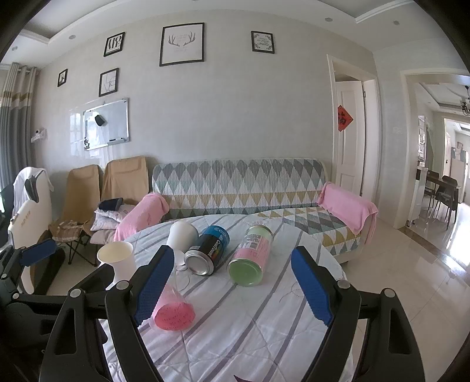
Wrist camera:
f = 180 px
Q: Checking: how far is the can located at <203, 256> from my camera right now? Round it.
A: 32 cm
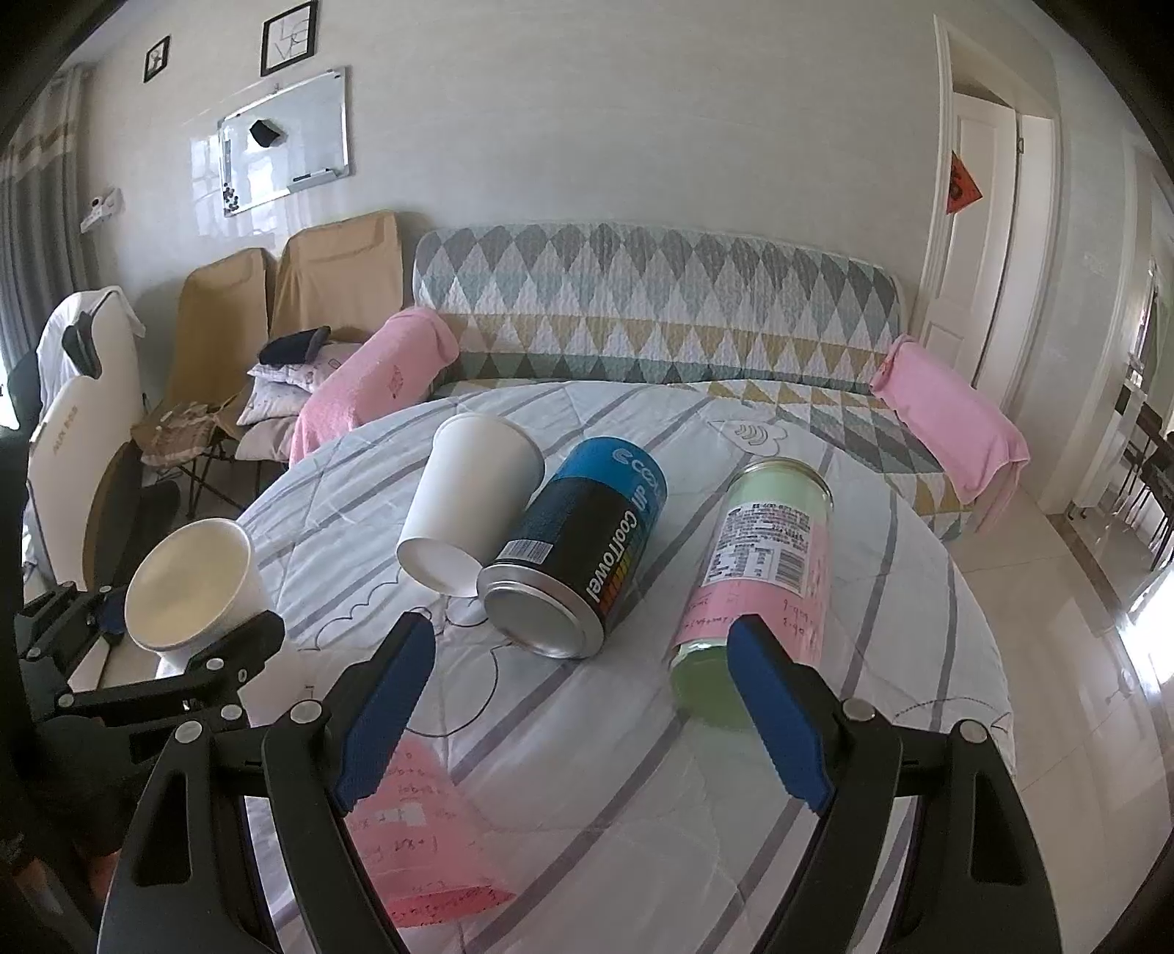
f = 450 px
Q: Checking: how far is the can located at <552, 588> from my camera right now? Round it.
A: 18 cm
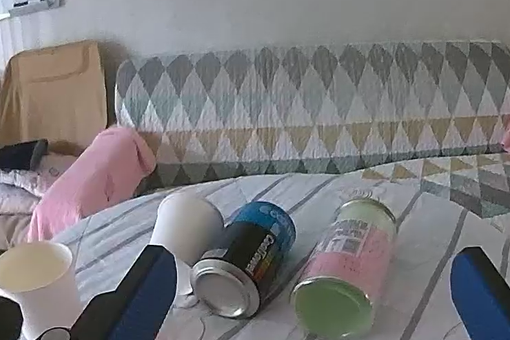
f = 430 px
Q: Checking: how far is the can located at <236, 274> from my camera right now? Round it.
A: 32 cm
